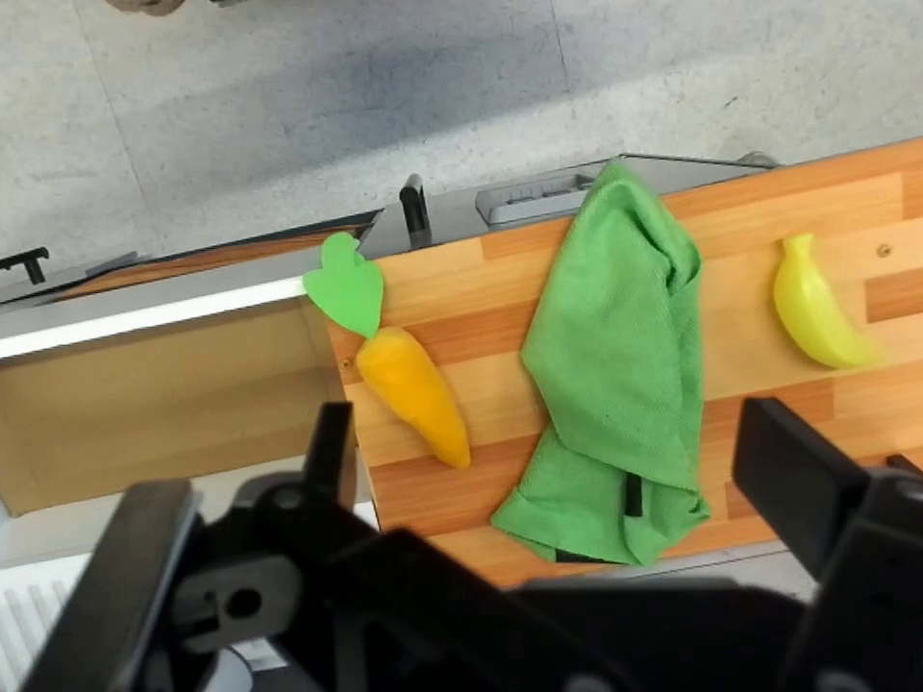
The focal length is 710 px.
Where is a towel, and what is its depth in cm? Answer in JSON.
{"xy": [624, 365], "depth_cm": 44.4}
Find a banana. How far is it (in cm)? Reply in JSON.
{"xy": [815, 313], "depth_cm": 42.3}
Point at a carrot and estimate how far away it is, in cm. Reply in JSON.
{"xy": [417, 393], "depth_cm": 44.2}
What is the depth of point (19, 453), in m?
0.613
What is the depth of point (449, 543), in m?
0.509
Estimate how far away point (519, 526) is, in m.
0.485
